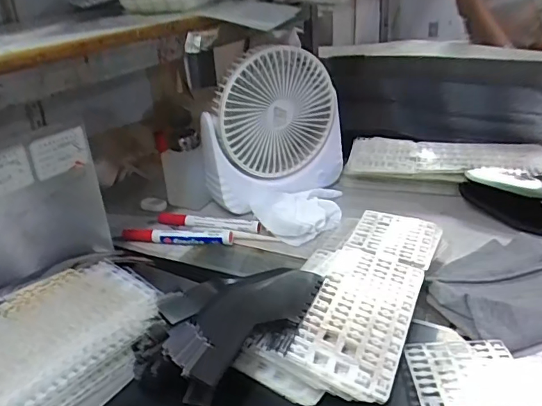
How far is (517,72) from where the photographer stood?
0.717 meters

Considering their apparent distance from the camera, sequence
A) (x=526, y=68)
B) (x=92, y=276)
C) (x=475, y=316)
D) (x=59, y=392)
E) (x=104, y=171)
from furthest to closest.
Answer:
(x=104, y=171)
(x=526, y=68)
(x=92, y=276)
(x=475, y=316)
(x=59, y=392)

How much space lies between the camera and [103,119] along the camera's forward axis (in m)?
0.806

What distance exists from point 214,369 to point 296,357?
0.201 feet

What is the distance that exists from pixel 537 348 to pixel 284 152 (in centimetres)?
37.5

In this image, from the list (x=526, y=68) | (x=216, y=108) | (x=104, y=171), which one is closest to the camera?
(x=216, y=108)

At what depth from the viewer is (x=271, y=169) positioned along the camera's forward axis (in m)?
0.661

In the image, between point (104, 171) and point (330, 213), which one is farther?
point (104, 171)

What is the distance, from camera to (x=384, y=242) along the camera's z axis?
488mm

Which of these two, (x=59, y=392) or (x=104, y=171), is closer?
(x=59, y=392)

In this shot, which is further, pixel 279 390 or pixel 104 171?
pixel 104 171

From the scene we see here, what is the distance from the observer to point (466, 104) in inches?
29.44

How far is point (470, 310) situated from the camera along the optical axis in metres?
0.410

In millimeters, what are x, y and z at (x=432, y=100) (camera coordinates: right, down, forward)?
(258, -164, 770)

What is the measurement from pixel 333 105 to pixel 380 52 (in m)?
0.284

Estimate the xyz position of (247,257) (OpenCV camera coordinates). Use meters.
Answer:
(-0.027, 0.064, 0.559)

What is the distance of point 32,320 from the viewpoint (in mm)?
395

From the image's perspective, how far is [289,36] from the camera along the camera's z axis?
89.4 cm

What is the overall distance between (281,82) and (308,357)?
35.6 cm

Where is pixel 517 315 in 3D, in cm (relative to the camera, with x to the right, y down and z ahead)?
(20.6, 9.4, 40.2)

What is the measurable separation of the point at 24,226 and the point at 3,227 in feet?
0.066

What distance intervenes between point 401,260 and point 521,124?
40.2 centimetres

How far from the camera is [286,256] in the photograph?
548 millimetres
